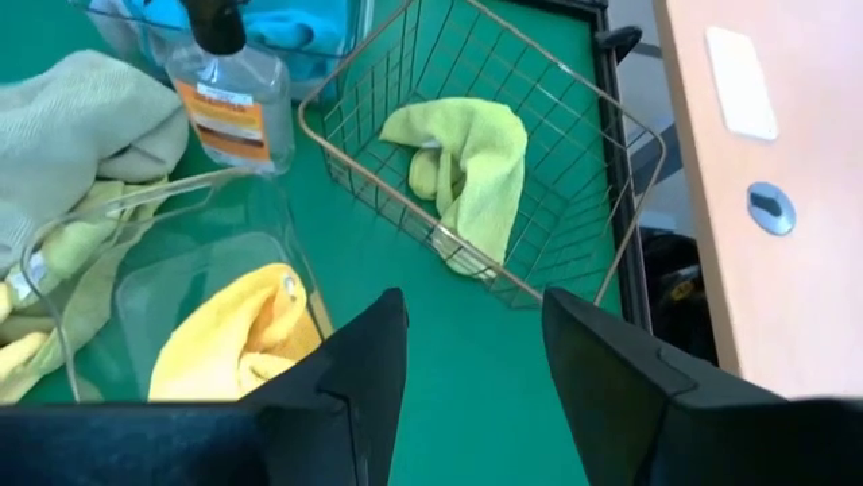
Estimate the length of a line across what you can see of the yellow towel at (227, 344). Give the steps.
Actual size: about 13.6 cm
Edge pixels: (148, 394), (306, 296)
Size in the image = sqrt((306 - 148)^2 + (394 - 296)^2) = 186 px
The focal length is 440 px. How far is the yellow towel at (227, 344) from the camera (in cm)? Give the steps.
Distance from the camera = focal length * actual size / size in the image = 440 * 13.6 / 186 = 32.2 cm
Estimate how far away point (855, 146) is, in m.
0.673
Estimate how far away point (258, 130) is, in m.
0.363
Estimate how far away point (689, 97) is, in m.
0.616
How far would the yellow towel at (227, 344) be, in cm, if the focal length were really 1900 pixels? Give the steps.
Distance from the camera = focal length * actual size / size in the image = 1900 * 13.6 / 186 = 138.9 cm
